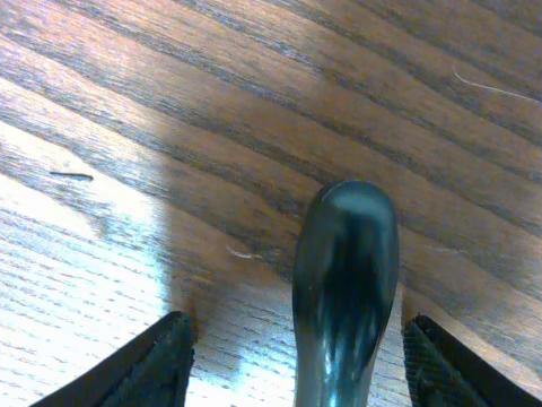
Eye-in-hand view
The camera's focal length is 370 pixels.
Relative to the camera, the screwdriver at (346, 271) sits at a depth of 7.6 centimetres.
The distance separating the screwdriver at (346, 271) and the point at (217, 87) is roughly 5.2 centimetres.
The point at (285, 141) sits 9.0 centimetres from the camera.
